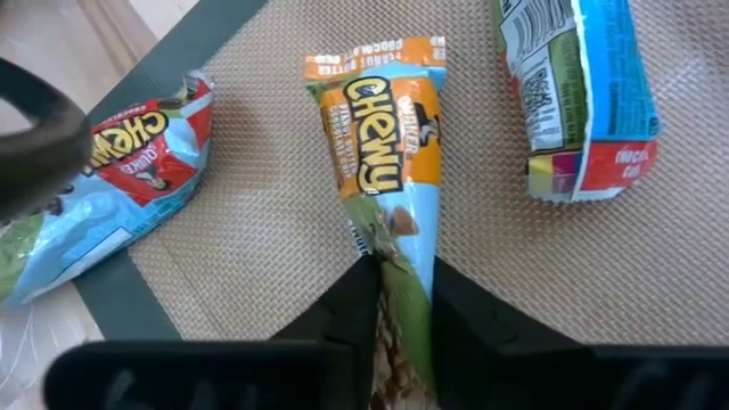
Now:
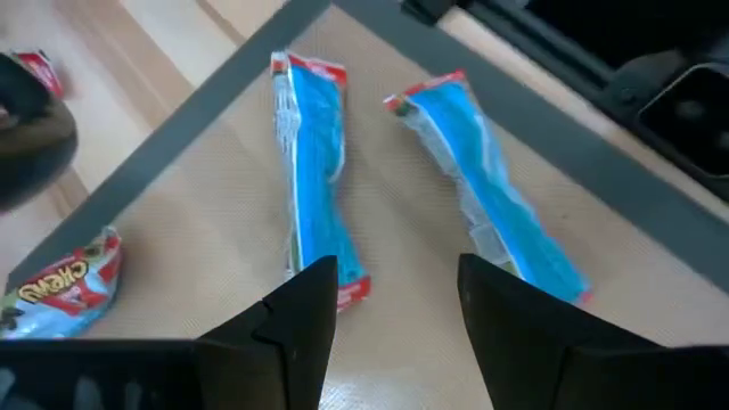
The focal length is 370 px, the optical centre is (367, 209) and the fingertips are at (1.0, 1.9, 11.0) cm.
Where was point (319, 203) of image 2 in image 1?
out of view
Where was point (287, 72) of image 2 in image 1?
out of view
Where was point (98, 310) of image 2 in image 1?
[180, 197]
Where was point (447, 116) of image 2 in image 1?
out of view
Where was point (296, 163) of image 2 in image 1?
out of view
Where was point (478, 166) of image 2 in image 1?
out of view
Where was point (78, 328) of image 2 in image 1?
[149, 226]
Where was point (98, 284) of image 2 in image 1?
[185, 145]
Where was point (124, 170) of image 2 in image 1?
out of view
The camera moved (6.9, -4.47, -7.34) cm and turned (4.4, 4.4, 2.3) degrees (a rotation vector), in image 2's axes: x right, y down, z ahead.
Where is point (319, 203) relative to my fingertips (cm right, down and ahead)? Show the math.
Same point in image 1: out of view, so can't triangulate
Depth ≈ 16.3 cm
Right of the camera = (x − centre x) × depth ÷ focal length = (319 − 367) × 16.3 ÷ 370 = -2.1 cm
Down from the camera = (y − centre y) × depth ÷ focal length = (203 − 209) × 16.3 ÷ 370 = -0.3 cm
From the fingertips = (right, down, depth) − fingertips = (-2.1, -0.3, 16.3) − (1.0, 1.9, 11.0) = (-3.1, -2.2, 5.3) cm
Would the fingertips close on that exact spot? no
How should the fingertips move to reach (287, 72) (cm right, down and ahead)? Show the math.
Same point in image 1: out of view, so can't triangulate
Depth ≈ 18.4 cm
Right of the camera = (x − centre x) × depth ÷ focal length = (287 − 367) × 18.4 ÷ 370 = -4.0 cm
Down from the camera = (y − centre y) × depth ÷ focal length = (72 − 209) × 18.4 ÷ 370 = -6.8 cm
From the fingertips = (right, down, depth) − fingertips = (-4.0, -6.8, 18.4) − (1.0, 1.9, 11.0) = (-5.0, -8.7, 7.4) cm
Would the fingertips close on that exact spot? no
